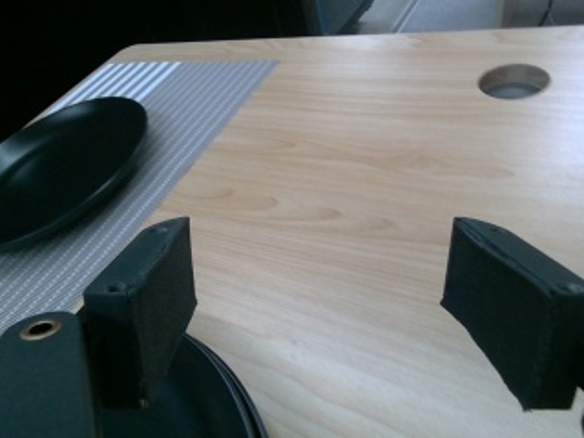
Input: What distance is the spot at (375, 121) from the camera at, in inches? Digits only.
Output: 12.8
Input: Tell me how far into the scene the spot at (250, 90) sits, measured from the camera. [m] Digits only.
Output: 0.413
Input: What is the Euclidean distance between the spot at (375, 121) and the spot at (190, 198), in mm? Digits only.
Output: 162
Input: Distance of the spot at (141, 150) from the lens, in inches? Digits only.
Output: 15.4
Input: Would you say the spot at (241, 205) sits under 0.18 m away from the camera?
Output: Nope
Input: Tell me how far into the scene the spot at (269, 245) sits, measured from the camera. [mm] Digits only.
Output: 265
